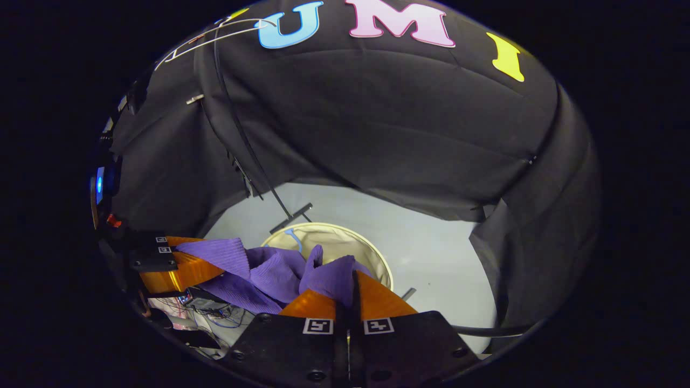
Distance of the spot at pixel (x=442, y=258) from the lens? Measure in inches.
30.0 inches.
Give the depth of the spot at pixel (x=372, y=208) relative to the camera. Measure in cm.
96.7 centimeters.
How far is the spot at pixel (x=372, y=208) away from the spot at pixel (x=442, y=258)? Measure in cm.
51.3 centimeters.
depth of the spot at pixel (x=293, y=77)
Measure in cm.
50.0 centimeters.
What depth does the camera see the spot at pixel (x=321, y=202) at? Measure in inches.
40.0 inches.
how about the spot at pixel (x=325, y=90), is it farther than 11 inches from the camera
Yes.
